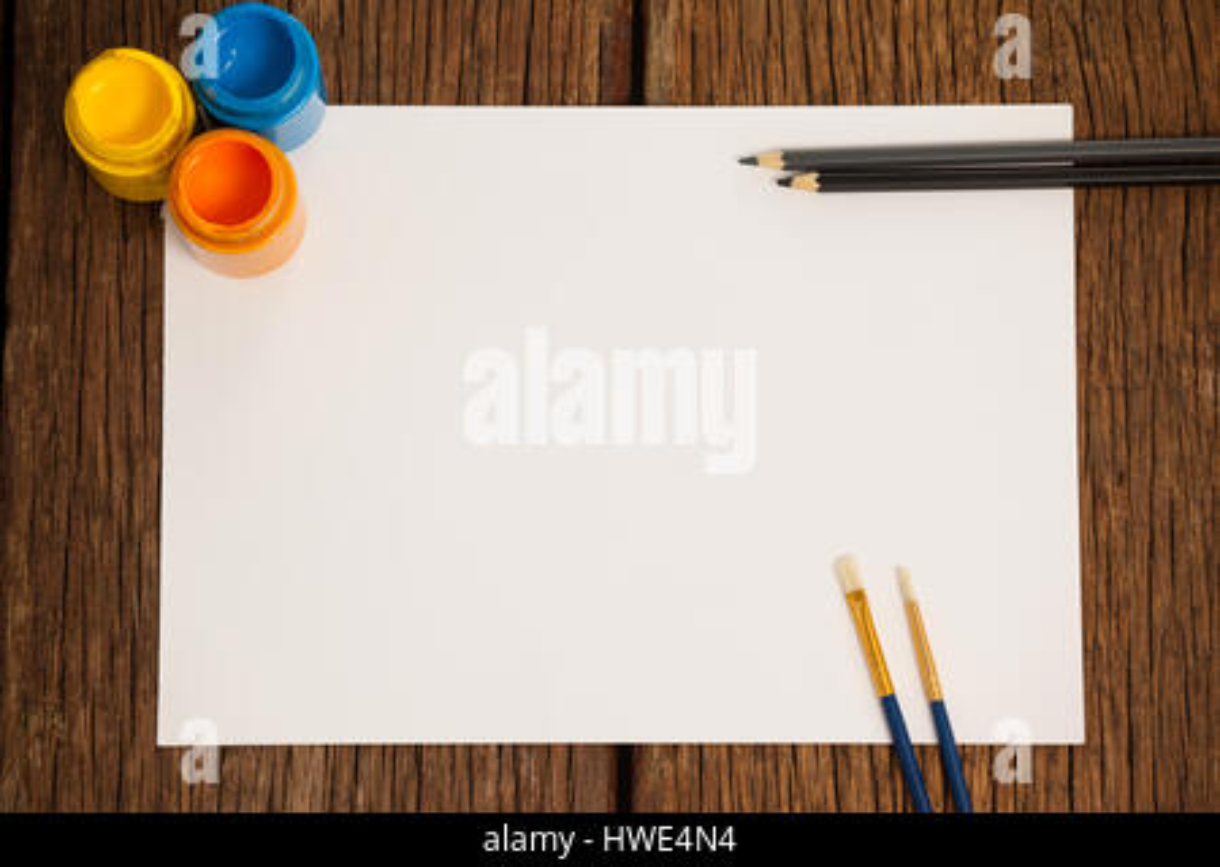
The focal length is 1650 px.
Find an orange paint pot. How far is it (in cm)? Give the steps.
Location: (237, 204)
Edges: (201, 136), (272, 269)
Size in the image = sqrt((272 - 201)^2 + (269 - 136)^2) = 151 px
Actual size: about 4.7 cm
Depth = focal length * actual size / size in the image = 1650 * 4.7 / 151 = 51.4 cm
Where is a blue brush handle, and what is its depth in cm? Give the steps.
Location: (906, 754)
Edges: (887, 697), (925, 811)
Size in the image = sqrt((925 - 887)^2 + (811 - 697)^2) = 120 px
Actual size: about 3.9 cm
Depth = focal length * actual size / size in the image = 1650 * 3.9 / 120 = 53.6 cm
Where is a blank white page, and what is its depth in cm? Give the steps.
Location: (622, 529)
Edges: (166, 472), (1069, 407)
Size in the image = sqrt((1069 - 166)^2 + (472 - 407)^2) = 905 px
Actual size: about 29.8 cm
Depth = focal length * actual size / size in the image = 1650 * 29.8 / 905 = 54.3 cm
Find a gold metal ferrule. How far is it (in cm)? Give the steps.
Location: (871, 643)
Edges: (852, 591), (887, 694)
Size in the image = sqrt((887 - 852)^2 + (694 - 591)^2) = 109 px
Actual size: about 3.5 cm
Depth = focal length * actual size / size in the image = 1650 * 3.5 / 109 = 53.0 cm
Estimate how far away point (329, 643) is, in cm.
53.8
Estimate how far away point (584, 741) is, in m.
0.538
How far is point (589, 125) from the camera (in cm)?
54.8
